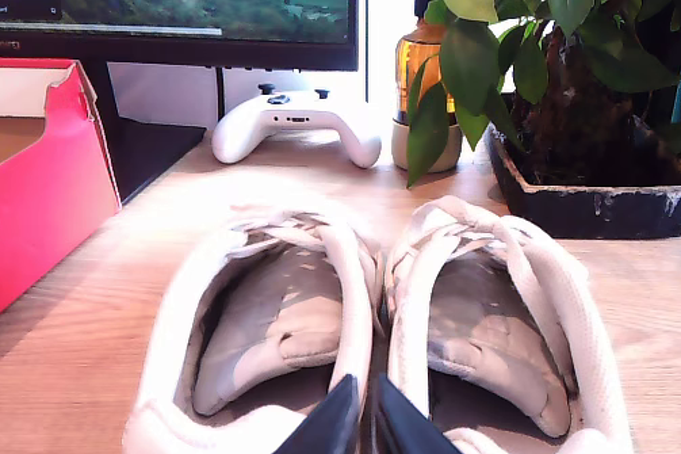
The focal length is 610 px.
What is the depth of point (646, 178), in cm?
47.7
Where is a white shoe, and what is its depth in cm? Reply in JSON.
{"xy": [523, 338], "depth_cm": 25.5}
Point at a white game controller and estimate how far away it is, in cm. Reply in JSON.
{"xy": [270, 114], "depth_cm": 56.1}
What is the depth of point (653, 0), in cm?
37.4
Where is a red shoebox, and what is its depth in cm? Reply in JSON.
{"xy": [14, 182], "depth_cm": 35.8}
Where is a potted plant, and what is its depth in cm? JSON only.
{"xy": [582, 168], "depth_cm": 48.4}
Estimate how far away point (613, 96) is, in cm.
45.4
